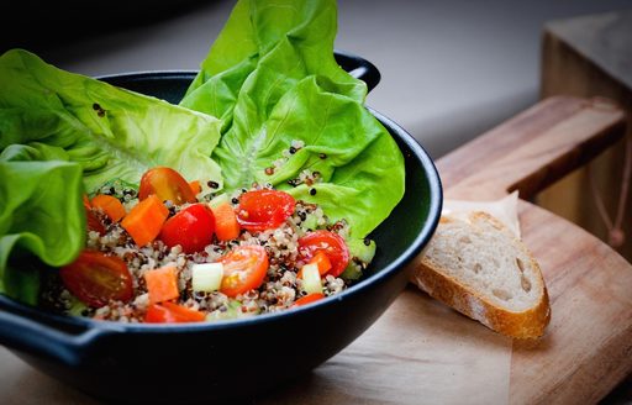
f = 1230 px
### What would a ruler say the cherry tomato seen at (98, 278) is, lengthwise (cm)? Round it. Reply in plain English.
End to end, the cherry tomato seen at (98, 278) spans about 3 centimetres.

### how far between the bread slice seen at (485, 275) and the bowl handle seen at (358, 68)
Give it in cm. Round it. Reply in plain English.
A string stretched from the bread slice seen at (485, 275) to the bowl handle seen at (358, 68) would measure 12 centimetres.

### How wide is the cherry tomato seen at (98, 278) from the gripper's point of view (cm)? Round it. Reply in plain English.
The width of the cherry tomato seen at (98, 278) is 2 centimetres.

### Give me the depth of the bowl handle seen at (358, 68). Give it in cm. Round it. Reply in plain English.
Along the camera's viewing axis, the bowl handle seen at (358, 68) is 62 centimetres out.

### Is the bread slice farther from the camera than the cherry tomato seen at (98, 278), or is it the other way around? Reply in plain English.
Seen from the camera, of the bread slice and the cherry tomato seen at (98, 278) the further one is the bread slice.

